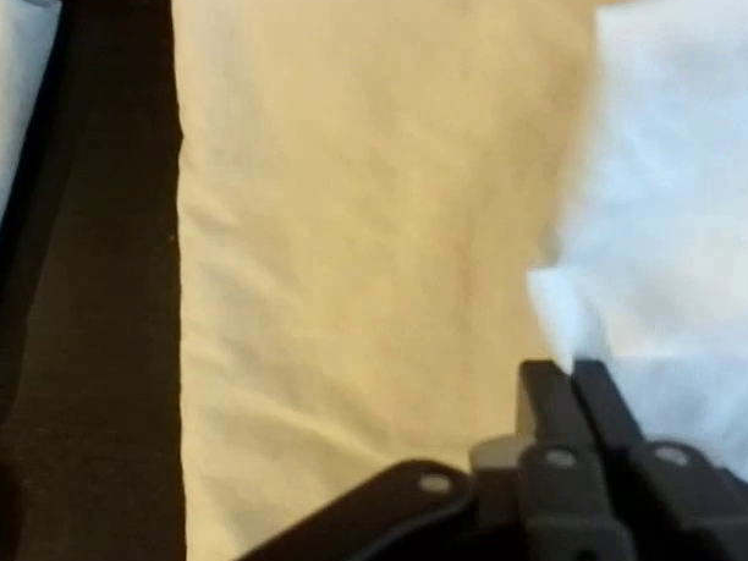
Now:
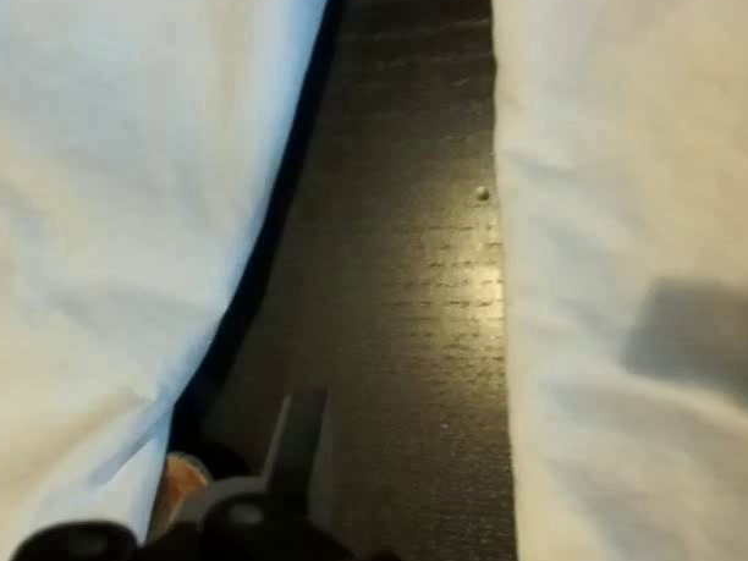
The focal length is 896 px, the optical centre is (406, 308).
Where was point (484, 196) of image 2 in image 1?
[177, 241]
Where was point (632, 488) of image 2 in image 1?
[271, 503]
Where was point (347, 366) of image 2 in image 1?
[65, 385]
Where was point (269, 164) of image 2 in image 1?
out of view
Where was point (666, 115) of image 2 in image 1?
[306, 186]
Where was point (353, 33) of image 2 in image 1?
[71, 88]
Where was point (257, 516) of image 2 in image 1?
on the gripper
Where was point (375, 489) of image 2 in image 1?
[87, 497]
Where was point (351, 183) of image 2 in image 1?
[69, 221]
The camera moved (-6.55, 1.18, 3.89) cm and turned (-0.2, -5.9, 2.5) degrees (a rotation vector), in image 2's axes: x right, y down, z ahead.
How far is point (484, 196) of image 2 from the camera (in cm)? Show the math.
Match in image 1: (177, 241)
Lens distortion: small
Without the rotation = (177, 241) rotated by (0.2, 5.9, -2.5) degrees = (270, 247)
Disparity in x = 270 - 484 = -214 px
Pixels from centre = 270 - 406 = -136 px
Depth = (focal length × move right - pixels from centre × move ahead) / disparity = (896 × (-6.55) - (-136) × 3.89) / (-214) = (-5868.8 - (-529.04)) / (-214) = -5339.76 / (-214) = 25.0 cm
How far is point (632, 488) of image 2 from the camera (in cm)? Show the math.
Match in image 1: (271, 503)
Lens distortion: small
Without the rotation = (271, 503) rotated by (0.2, 5.9, -2.5) degrees = (373, 502)
Disparity in x = 373 - 632 = -259 px
Pixels from centre = 373 - 406 = -33 px
Depth = (focal length × move right - pixels from centre × move ahead) / disparity = (896 × (-6.55) - (-33) × 3.89) / (-259) = (-5868.8 - (-128.37)) / (-259) = -5740.43 / (-259) = 22.2 cm
